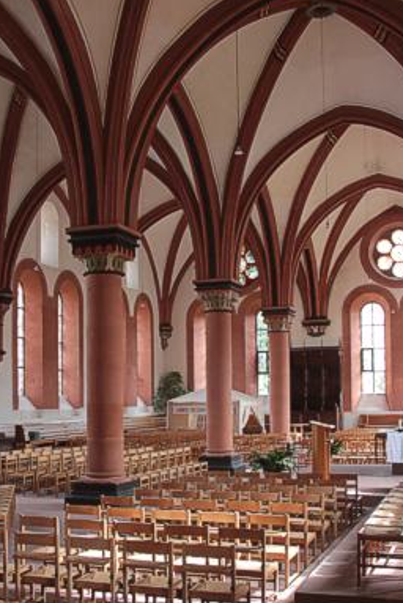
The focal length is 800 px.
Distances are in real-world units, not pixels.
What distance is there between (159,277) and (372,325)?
32.1ft

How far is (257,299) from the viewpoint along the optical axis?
37.3 m

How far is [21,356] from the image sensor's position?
28.0m

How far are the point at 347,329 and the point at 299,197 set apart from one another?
1112 cm

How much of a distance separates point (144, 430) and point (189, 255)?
9.22 m

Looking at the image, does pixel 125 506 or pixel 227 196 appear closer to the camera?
pixel 125 506

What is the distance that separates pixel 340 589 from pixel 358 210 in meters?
27.4

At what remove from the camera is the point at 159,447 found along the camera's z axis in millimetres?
21787

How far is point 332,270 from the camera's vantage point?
35585 millimetres

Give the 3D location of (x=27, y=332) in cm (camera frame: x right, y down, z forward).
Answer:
(-626, 113, 2842)

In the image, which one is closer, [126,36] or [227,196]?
[126,36]

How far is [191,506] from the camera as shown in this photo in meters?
9.89

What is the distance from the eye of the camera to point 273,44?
1803 cm

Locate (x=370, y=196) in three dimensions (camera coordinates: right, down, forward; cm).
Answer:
(695, -431, 3339)

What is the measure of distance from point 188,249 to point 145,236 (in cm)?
301

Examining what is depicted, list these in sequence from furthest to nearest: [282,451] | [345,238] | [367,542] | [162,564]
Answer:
[345,238] > [282,451] > [367,542] > [162,564]

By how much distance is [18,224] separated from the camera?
82.5ft

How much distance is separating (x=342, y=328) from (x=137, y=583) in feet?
96.0

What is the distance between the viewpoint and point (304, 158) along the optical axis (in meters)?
25.3

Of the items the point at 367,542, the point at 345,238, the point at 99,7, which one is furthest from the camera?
the point at 345,238

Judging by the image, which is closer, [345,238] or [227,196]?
[227,196]

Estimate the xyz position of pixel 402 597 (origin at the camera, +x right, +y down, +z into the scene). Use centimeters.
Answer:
(191, 281, 744)

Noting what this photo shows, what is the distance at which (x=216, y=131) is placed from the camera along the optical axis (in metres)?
19.5
